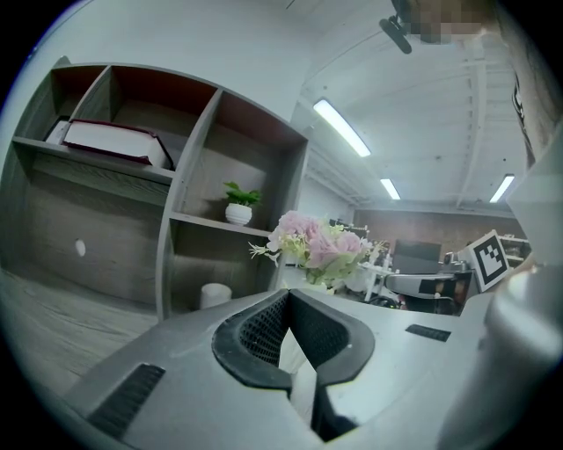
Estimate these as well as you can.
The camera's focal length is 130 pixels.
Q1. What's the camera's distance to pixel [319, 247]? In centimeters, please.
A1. 16.2

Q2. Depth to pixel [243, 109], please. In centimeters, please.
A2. 25.4

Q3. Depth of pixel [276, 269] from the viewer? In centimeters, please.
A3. 32.7

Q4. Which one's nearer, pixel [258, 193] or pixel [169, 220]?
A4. pixel [169, 220]

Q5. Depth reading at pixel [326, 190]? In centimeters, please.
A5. 425.6

